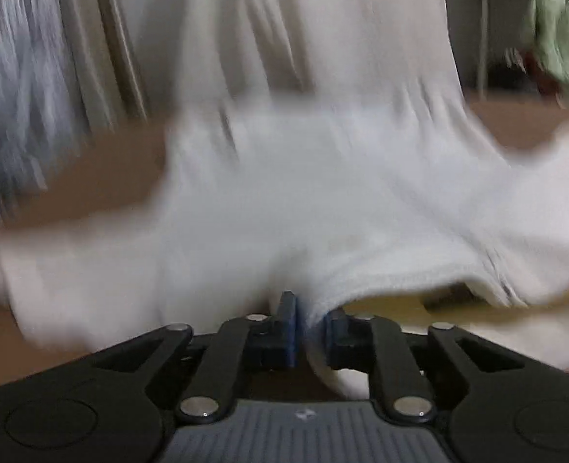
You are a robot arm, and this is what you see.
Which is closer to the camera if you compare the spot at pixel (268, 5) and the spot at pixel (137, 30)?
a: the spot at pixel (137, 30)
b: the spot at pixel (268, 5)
b: the spot at pixel (268, 5)
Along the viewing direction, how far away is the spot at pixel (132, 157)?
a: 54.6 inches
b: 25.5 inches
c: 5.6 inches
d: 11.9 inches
b: 25.5 inches
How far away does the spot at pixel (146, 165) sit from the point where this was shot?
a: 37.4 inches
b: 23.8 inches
b: 23.8 inches
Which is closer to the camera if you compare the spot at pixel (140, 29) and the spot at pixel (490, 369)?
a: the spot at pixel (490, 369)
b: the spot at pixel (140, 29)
a: the spot at pixel (490, 369)
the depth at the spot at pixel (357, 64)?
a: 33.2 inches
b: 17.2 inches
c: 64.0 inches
a: 33.2 inches
